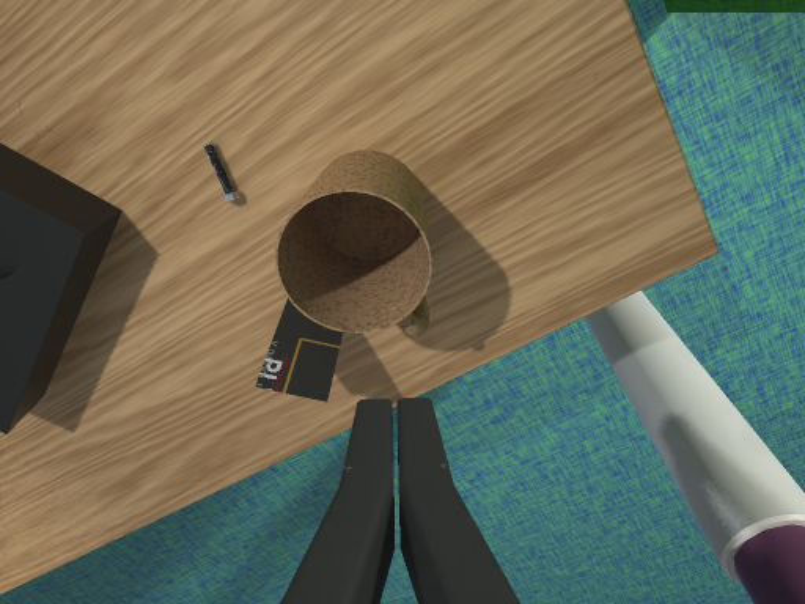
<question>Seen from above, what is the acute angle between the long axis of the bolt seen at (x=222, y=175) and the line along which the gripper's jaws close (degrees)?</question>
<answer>74°.</answer>
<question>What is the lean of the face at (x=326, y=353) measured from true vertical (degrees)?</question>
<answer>12°.</answer>
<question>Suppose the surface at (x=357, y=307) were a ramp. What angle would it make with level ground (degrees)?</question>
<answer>89°.</answer>
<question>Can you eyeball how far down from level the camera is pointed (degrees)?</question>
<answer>62°.</answer>
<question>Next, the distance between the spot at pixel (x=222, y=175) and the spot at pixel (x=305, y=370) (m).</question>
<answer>0.13 m.</answer>
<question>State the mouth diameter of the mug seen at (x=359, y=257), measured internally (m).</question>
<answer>0.07 m.</answer>
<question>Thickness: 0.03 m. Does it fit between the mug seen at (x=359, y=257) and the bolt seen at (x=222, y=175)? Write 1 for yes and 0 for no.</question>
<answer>1</answer>
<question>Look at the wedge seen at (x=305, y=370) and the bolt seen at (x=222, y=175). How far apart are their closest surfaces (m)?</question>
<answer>0.07 m.</answer>
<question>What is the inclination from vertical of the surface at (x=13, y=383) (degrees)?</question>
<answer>90°.</answer>
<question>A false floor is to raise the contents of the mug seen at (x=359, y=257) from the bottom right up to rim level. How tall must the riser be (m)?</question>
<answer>0.08 m.</answer>
